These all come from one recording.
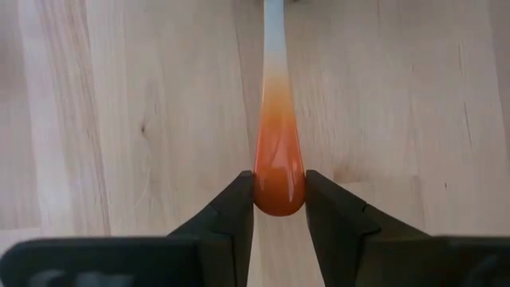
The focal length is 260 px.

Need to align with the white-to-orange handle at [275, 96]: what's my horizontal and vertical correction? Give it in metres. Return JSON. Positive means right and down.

{"right_m": -0.001, "down_m": -0.036}

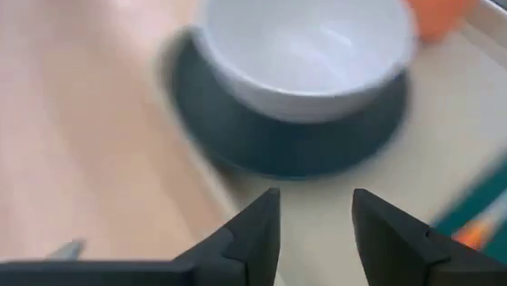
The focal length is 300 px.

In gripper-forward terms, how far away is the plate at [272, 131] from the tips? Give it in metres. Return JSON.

{"result_m": 0.121}

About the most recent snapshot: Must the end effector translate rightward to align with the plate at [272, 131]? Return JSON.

{"result": false}

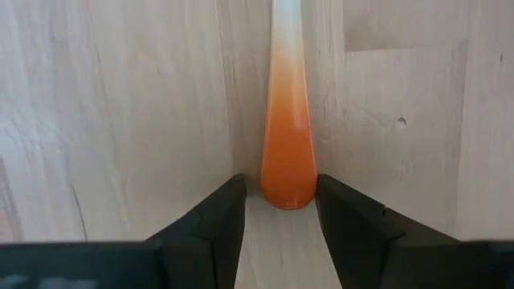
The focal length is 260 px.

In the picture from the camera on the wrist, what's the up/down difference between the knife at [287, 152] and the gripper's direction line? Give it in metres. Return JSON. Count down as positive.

{"down_m": -0.017}

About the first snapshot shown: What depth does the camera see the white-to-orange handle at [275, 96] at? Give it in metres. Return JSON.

{"result_m": 0.111}

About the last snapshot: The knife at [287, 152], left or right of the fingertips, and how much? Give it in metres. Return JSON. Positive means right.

{"right_m": 0.002}

